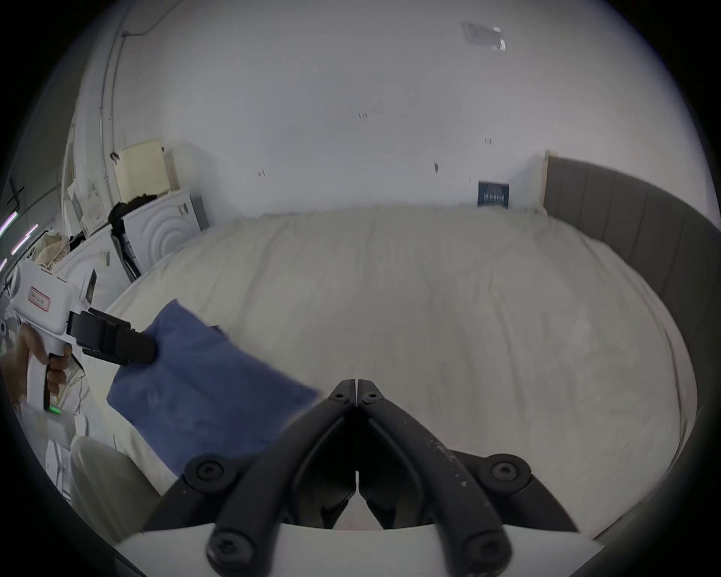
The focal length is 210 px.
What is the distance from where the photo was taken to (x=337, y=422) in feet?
0.234

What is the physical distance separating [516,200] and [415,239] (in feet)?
2.732

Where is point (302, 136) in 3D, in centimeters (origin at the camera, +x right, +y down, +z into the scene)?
(-31.2, -81.8, 92.6)

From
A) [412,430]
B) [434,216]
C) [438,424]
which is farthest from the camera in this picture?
[434,216]

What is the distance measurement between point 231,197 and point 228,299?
3.887 ft

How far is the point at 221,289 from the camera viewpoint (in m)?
0.460

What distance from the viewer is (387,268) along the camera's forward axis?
1.471 ft

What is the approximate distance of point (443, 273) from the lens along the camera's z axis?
1.337 feet

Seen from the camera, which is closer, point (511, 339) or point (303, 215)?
point (511, 339)

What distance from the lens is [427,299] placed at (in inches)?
13.96

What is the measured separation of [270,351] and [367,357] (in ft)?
0.482

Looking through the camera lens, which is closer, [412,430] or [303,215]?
[412,430]

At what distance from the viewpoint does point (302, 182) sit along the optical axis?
1.079 meters

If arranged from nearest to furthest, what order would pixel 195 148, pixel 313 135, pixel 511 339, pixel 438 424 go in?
1. pixel 438 424
2. pixel 511 339
3. pixel 313 135
4. pixel 195 148

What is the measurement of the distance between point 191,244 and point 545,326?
1416 millimetres

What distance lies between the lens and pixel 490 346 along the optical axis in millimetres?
258

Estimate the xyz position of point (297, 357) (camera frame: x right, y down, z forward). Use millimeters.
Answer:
(-90, 97, 286)

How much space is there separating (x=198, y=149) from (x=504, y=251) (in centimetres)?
186.3

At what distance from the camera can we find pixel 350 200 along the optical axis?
3.586ft

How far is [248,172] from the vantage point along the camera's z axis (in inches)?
42.69

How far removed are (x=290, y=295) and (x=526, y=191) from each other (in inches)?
48.62

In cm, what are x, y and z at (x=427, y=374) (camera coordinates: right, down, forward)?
(8.3, 10.7, 24.6)

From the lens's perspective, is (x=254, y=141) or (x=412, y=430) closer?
(x=412, y=430)
